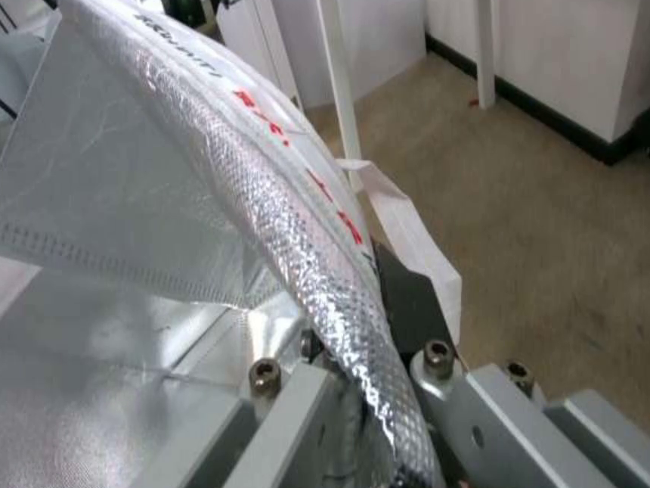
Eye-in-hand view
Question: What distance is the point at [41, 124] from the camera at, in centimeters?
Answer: 18.8 centimeters.

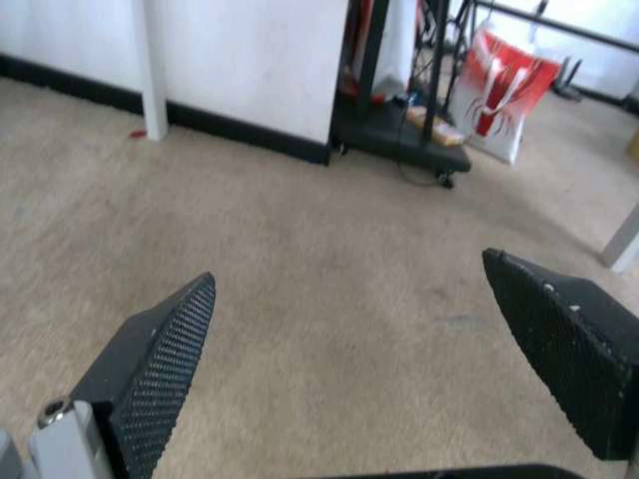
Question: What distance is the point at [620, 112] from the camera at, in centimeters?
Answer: 251.3 centimeters.

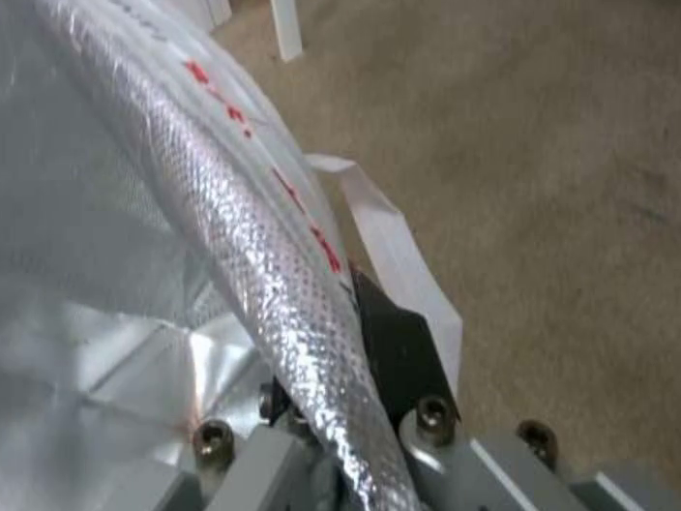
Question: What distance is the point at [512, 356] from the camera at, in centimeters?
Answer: 55.3 centimeters.

